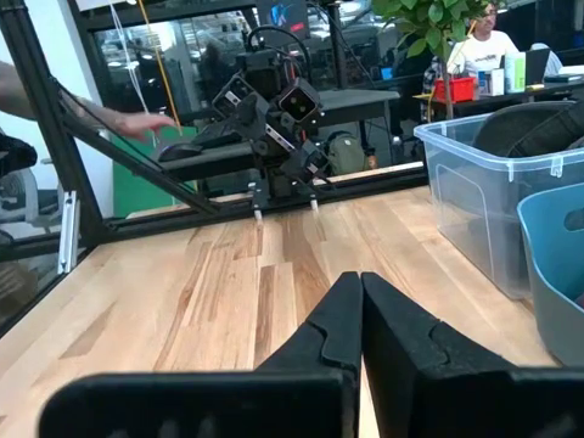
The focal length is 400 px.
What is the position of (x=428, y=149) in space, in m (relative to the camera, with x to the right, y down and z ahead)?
(0.173, -0.088, 0.487)

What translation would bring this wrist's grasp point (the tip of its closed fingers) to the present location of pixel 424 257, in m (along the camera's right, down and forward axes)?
(0.149, 0.030, 0.390)

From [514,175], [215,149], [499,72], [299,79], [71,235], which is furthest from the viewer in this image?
[499,72]

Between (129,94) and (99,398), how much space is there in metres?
4.201

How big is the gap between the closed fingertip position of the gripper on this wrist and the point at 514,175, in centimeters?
26.8

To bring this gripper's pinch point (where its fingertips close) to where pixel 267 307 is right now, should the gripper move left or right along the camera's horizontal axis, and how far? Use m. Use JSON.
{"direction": "left", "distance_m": 0.048}

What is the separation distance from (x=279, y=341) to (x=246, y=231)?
0.326m

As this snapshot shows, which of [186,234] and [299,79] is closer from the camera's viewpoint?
[299,79]

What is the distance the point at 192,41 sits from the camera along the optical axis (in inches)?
142.88

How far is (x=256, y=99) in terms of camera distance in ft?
1.746

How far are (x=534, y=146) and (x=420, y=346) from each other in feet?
1.516

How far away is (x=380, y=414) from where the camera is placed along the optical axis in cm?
8.2

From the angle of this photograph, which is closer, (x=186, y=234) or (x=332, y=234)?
(x=332, y=234)

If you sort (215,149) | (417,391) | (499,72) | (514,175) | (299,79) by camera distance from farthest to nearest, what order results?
(499,72) > (215,149) > (299,79) > (514,175) > (417,391)

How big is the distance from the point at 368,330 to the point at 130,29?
4158 millimetres

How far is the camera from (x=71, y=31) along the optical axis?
3.537 m

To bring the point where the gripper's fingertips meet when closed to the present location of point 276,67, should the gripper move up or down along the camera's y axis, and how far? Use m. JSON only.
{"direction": "up", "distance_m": 0.247}

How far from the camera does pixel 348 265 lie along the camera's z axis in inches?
20.27

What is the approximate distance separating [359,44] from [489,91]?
54.54 inches

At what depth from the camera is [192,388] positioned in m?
0.036

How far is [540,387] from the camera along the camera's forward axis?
1.32 inches

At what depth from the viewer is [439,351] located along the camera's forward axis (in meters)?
0.062

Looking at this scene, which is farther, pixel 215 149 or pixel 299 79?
pixel 215 149

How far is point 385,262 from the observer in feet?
1.663

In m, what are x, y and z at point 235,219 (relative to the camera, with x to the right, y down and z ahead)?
(-0.106, 0.001, 0.772)

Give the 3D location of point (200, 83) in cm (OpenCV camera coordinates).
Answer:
(-83.6, -125.1, 374.9)

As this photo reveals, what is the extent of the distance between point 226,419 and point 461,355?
0.130ft
